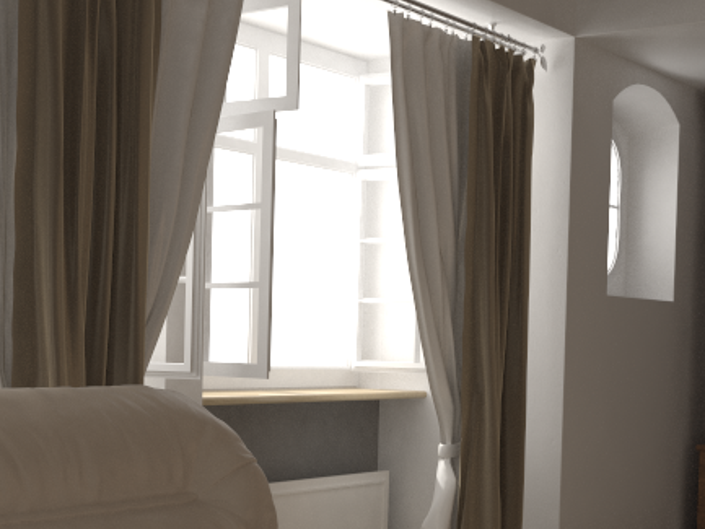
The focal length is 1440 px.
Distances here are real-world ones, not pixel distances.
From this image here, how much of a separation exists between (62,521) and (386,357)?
3.92 metres

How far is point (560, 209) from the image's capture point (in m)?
6.17

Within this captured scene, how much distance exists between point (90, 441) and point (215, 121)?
171 centimetres

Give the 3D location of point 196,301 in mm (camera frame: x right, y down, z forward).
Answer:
(-503, 120, 4627)

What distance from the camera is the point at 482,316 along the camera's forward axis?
5634 mm

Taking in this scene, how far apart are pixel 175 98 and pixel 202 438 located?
140 centimetres

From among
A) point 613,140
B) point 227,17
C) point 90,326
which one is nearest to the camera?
point 90,326

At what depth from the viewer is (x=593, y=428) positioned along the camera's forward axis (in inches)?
250

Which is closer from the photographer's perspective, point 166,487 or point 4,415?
point 4,415

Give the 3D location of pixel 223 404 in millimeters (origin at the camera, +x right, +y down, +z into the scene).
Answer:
(-469, 510, 5231)

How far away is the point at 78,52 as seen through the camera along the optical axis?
3.81 m

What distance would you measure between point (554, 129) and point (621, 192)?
1.09 metres

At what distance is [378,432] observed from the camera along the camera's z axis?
6580 mm

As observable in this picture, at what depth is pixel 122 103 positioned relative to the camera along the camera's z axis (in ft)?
13.1

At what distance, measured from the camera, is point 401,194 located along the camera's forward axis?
5.39 m

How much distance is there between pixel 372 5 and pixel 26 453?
129 inches

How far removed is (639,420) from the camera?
6790mm

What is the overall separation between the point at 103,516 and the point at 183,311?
6.74 feet

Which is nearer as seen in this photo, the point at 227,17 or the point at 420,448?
the point at 227,17

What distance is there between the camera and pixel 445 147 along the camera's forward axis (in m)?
5.58

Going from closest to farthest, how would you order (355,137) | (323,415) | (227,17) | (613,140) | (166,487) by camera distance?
(166,487) → (227,17) → (323,415) → (355,137) → (613,140)

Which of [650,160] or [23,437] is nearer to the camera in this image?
[23,437]

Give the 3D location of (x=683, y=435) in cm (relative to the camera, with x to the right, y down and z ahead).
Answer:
(163, 85, 727)
